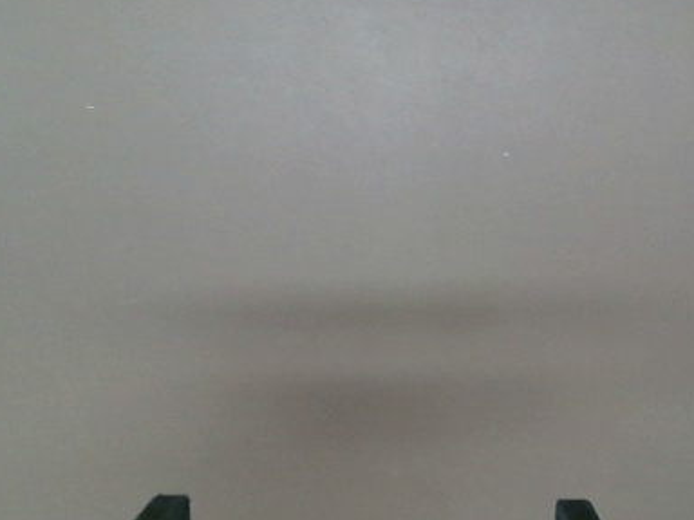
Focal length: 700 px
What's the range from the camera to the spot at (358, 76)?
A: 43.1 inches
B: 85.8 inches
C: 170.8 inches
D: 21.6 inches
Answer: D
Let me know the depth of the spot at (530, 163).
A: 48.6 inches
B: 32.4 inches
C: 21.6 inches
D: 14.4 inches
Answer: C
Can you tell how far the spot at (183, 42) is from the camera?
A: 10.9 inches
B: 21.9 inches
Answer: B
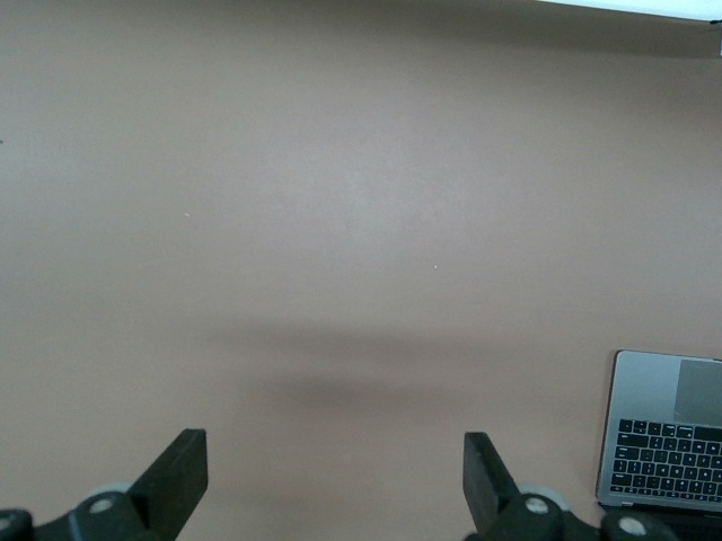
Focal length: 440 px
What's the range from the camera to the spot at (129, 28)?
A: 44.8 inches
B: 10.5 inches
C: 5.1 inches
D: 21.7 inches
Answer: D
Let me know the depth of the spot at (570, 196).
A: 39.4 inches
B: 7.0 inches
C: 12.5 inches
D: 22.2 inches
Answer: D
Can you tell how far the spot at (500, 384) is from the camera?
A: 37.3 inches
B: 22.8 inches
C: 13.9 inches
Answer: B
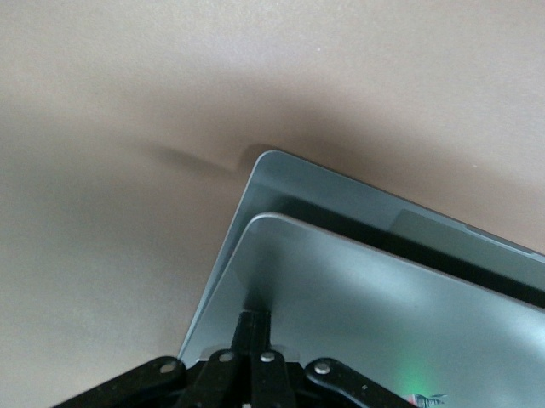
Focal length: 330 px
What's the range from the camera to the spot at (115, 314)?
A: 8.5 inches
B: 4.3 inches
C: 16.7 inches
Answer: A
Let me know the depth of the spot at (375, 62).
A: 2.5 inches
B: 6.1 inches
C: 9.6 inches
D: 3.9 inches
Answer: B
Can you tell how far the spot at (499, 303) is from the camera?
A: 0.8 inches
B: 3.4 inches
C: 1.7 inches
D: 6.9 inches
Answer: D
